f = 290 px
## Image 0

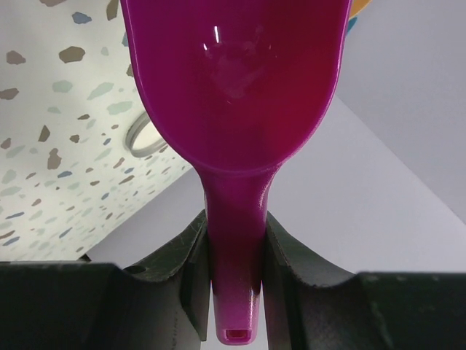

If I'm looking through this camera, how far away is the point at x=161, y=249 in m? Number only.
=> 0.091
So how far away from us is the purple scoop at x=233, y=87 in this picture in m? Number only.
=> 0.085
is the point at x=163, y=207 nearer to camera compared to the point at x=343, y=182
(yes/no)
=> yes
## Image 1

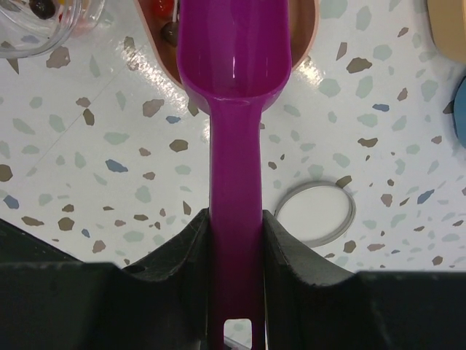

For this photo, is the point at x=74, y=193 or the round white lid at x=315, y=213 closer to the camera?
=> point at x=74, y=193
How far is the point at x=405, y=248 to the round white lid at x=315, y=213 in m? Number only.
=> 0.144
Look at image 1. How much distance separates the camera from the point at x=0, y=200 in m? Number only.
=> 0.263
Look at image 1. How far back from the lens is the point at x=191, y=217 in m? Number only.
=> 0.297
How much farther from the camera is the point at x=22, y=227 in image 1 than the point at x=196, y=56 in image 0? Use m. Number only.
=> 0.199
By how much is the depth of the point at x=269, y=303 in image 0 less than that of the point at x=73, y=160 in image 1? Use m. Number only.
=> 0.154
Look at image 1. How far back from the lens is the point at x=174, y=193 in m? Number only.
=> 0.278
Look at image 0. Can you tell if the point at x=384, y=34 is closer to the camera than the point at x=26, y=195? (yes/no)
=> no
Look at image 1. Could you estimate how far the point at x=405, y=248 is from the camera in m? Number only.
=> 0.357
